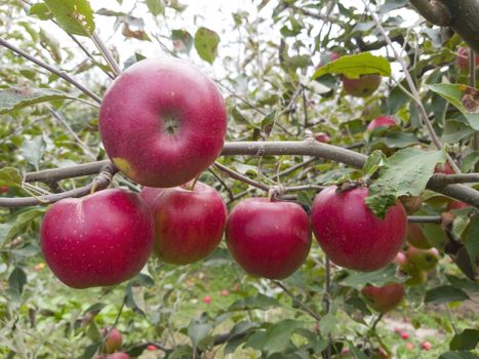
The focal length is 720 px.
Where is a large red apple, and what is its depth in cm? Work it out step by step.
Position in the image: (162, 122)
Edges: (154, 186), (171, 58)
Size in the image = √((171 - 154)² + (186 - 58)²) = 129 px
True size ≈ 8.2 cm
Distance = focal length · true size / size in the image = 720 · 8.2 / 129 = 45.8 cm
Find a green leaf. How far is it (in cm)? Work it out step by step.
Position in the image: (402, 177)
Edges: (368, 205), (442, 151)
Size in the image = √((442 - 368)² + (205 - 151)²) = 92 px
True size ≈ 6.1 cm
Distance = focal length · true size / size in the image = 720 · 6.1 / 92 = 47.7 cm
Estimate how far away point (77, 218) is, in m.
0.502
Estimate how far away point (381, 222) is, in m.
0.564
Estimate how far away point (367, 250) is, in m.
0.570
